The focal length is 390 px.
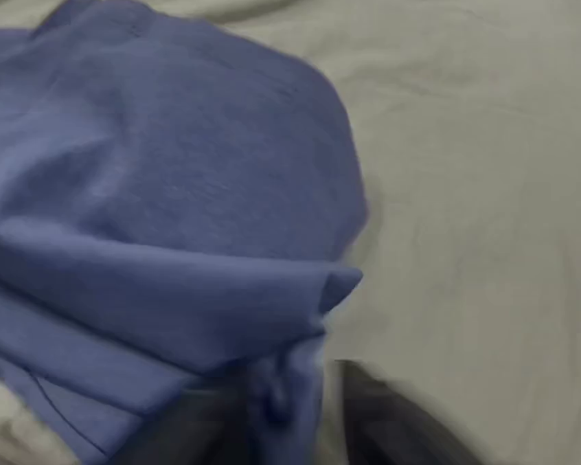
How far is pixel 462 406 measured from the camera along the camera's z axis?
0.439 feet

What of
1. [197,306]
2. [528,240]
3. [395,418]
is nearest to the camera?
[395,418]

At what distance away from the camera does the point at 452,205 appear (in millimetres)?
181

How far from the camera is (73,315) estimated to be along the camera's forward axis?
105 millimetres

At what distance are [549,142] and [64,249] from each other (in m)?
0.28

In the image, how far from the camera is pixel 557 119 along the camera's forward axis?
0.24m

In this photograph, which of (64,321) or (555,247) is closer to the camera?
(64,321)

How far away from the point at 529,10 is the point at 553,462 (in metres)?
0.46

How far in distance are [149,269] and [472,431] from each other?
13.0 cm

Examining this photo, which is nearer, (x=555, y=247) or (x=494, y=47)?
(x=555, y=247)

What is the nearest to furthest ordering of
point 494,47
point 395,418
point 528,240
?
1. point 395,418
2. point 528,240
3. point 494,47

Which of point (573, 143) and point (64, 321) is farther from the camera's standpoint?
point (573, 143)

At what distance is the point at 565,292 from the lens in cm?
16.7

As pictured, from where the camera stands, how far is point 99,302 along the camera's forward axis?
0.335 feet

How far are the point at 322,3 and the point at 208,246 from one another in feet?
0.75

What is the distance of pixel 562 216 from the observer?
192 mm

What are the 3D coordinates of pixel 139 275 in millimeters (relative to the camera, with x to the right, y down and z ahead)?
(-40, 12, 99)

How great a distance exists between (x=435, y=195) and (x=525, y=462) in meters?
0.13

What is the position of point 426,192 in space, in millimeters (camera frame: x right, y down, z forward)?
(66, -19, 182)

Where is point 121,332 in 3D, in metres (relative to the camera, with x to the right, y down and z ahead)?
(-0.049, 0.030, 0.104)

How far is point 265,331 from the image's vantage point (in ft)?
0.35

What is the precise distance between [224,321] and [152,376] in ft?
0.09

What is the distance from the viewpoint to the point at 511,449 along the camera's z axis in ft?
0.41
